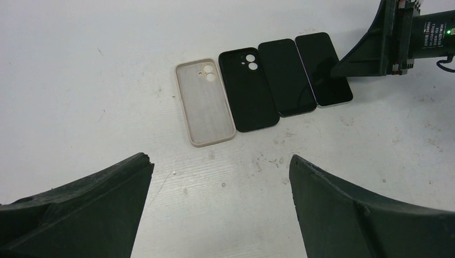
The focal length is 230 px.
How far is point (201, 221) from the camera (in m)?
0.34
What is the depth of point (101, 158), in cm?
35.7
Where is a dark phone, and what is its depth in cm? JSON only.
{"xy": [332, 91], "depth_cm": 40.8}
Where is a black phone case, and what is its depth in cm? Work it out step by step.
Location: (255, 114)
Edge pixels: (227, 95), (267, 83)
Apparent size = √((267 - 227)² + (95 - 83)²) = 42 px
Real size ≈ 7.4 cm
Distance = focal length × real size / apparent size = 230 × 7.4 / 42 = 40.5 cm
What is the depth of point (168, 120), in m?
0.38
